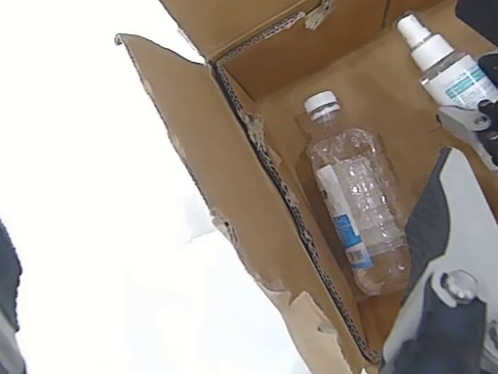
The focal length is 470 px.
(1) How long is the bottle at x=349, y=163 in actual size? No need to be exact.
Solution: 186 mm
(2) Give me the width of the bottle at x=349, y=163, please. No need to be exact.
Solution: 66 mm
